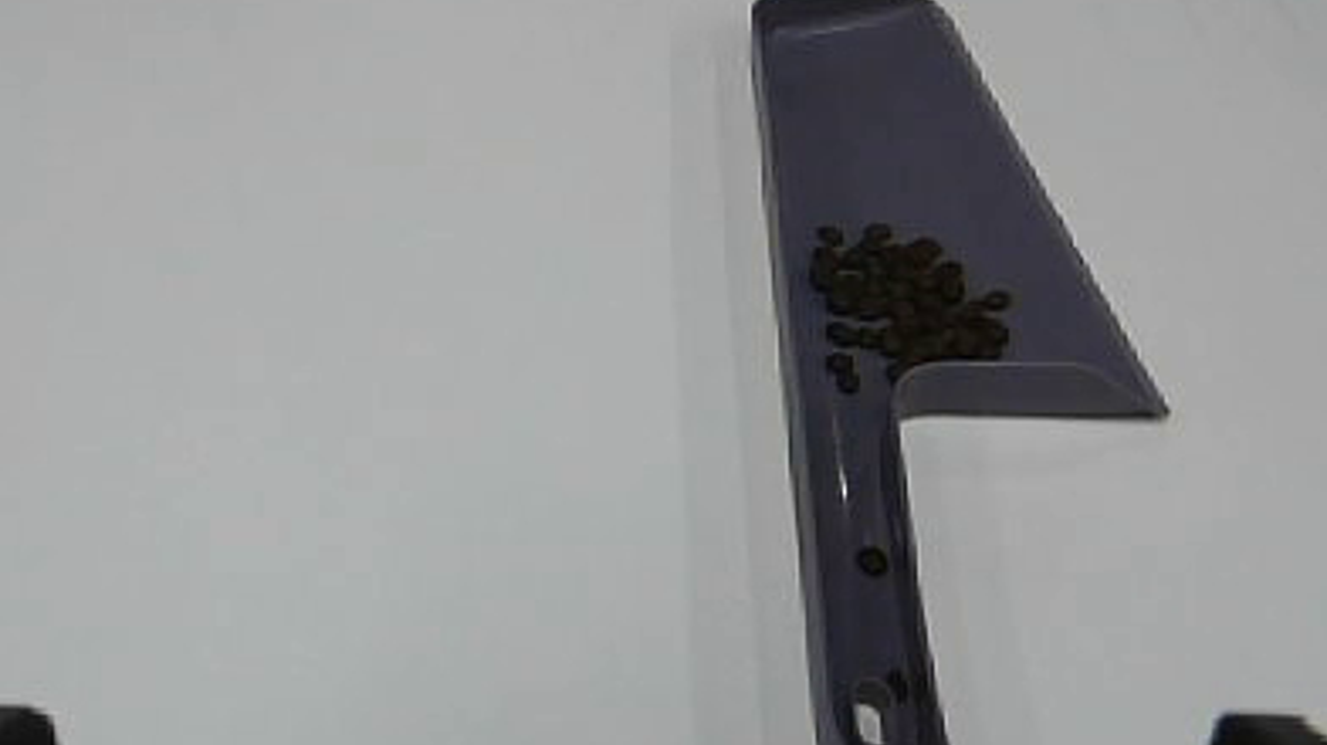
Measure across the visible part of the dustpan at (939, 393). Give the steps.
Physical size ≈ 11.2 cm
Edges: (787, 408), (1144, 374)
Apparent size = √((1144 − 787)² + (408 − 374)²) = 359 px
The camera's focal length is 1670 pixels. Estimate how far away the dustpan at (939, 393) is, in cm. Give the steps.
Depth = focal length × physical size / apparent size = 1670 × 11.2 / 359 = 52.1 cm
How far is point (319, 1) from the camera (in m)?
0.608
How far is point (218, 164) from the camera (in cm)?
54.7
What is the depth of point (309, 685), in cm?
41.9
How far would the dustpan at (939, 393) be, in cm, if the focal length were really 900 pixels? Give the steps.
Depth = focal length × physical size / apparent size = 900 × 11.2 / 359 = 28.1 cm
